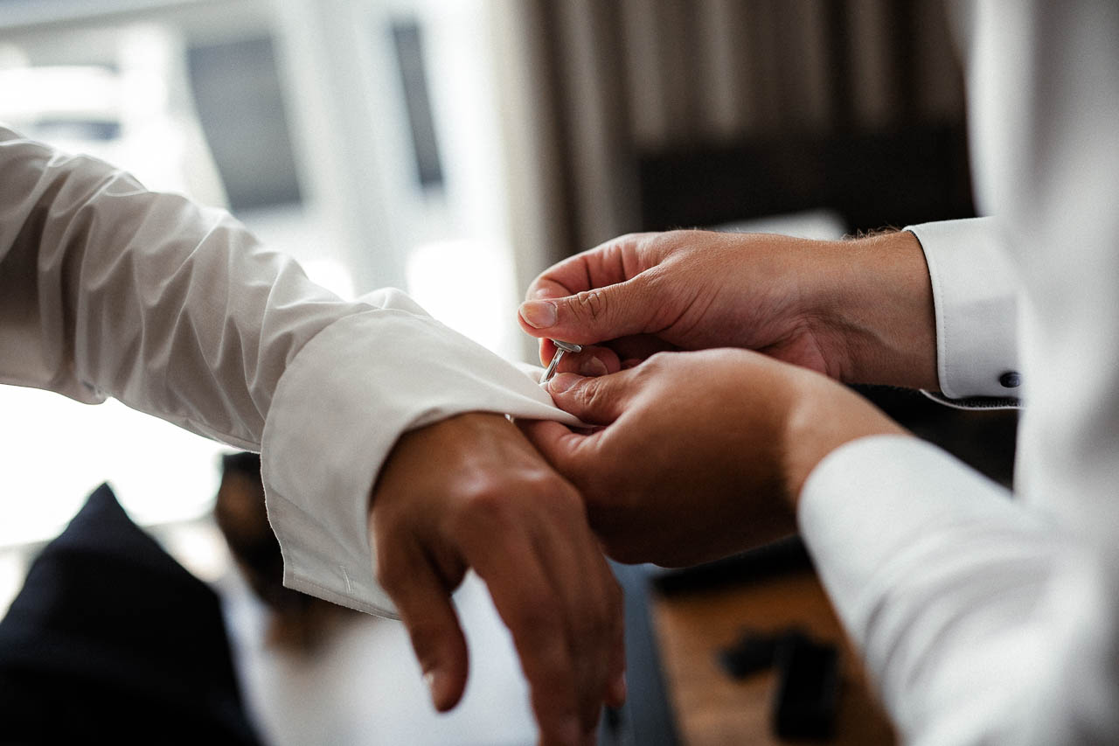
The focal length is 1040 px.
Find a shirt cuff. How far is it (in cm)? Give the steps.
Position in the image: (364, 429)
Edge pixels: (286, 583), (440, 324)
Apparent span = √((440 − 286)² + (583 − 324)²) = 301 px
True span ≈ 11.5 cm
Distance = focal length × true span / apparent span = 1040 × 11.5 / 301 = 39.7 cm
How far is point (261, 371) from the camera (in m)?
0.408
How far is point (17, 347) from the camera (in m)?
0.460
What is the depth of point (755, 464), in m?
0.370
